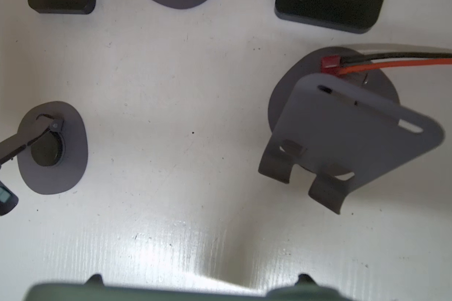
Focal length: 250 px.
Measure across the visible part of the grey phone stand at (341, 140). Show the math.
Real size ≈ 9.1 cm
Endpoints: (278, 83), (380, 176)
Size in pixels = √((380 - 278)² + (176 - 83)²) = 138 px
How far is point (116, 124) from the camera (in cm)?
22.2
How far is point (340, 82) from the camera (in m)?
0.098
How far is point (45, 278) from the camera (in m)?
0.239
